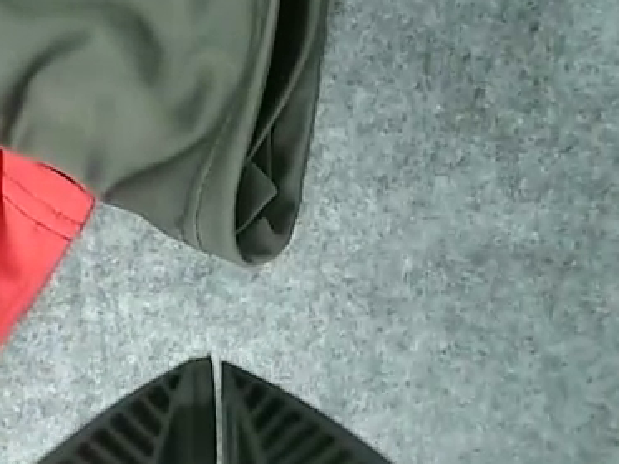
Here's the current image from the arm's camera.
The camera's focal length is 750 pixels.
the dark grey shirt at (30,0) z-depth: 22 centimetres
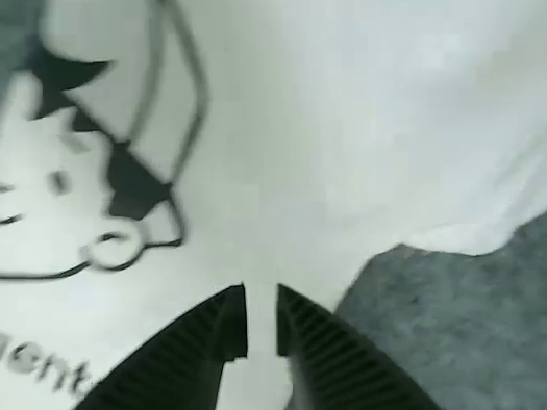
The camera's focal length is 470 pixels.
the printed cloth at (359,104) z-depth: 18 centimetres
